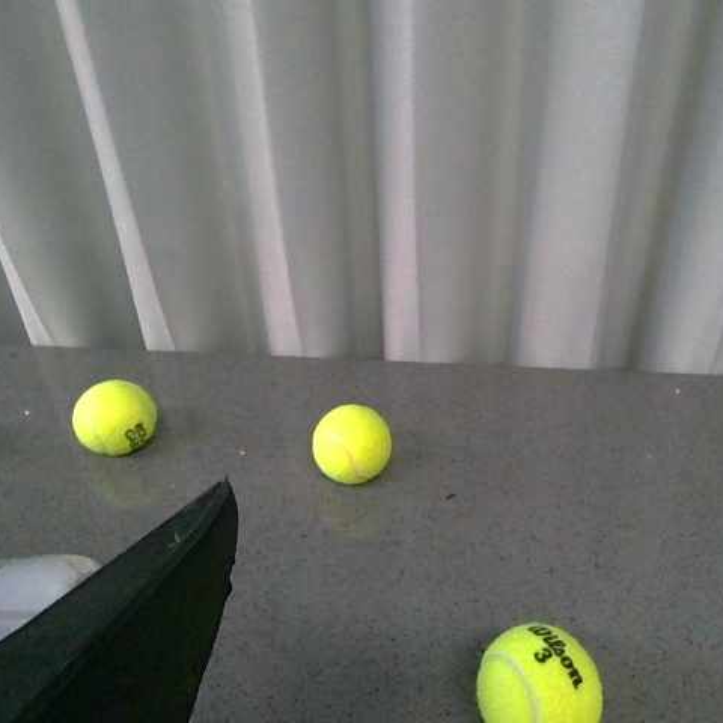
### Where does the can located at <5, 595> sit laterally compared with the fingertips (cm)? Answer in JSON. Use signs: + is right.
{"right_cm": -24.8}

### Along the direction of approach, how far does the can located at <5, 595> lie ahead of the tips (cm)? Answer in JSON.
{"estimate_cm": 15.0}

